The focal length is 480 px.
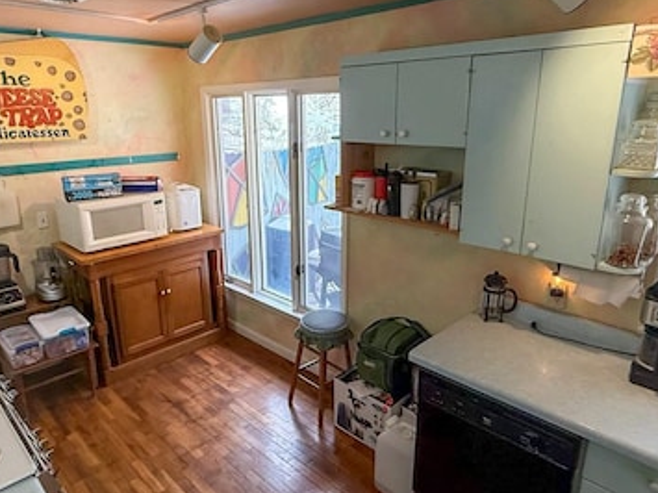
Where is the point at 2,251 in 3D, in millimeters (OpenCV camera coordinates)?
(-2104, 27, 2958)

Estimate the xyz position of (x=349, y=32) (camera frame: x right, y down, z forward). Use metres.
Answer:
(0.11, -1.21, 2.68)

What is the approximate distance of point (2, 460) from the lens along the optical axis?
1370mm

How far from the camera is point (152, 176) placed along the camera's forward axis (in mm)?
3429

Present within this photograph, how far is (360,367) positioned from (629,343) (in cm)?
124

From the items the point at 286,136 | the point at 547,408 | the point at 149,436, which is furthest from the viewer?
the point at 286,136

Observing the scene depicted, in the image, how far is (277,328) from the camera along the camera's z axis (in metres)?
3.66

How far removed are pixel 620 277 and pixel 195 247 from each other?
8.94 ft

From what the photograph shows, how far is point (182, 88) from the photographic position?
382 cm

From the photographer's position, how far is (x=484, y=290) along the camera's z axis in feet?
7.56

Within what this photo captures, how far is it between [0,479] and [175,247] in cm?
224

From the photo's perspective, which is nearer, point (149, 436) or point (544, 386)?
point (544, 386)

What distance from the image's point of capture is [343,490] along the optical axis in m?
2.43

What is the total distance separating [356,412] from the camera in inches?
105

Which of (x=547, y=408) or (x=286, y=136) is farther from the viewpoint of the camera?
(x=286, y=136)

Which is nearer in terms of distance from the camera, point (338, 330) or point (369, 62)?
point (369, 62)

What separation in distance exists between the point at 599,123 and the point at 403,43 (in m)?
1.13

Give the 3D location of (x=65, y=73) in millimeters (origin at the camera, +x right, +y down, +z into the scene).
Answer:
(-1807, -1188, 3153)

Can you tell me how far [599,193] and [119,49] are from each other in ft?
10.7

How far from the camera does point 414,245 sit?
266 cm

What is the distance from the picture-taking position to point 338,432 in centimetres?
282

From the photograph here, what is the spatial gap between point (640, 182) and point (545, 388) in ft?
2.88

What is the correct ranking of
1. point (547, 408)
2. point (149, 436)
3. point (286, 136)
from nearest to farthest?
point (547, 408) → point (149, 436) → point (286, 136)
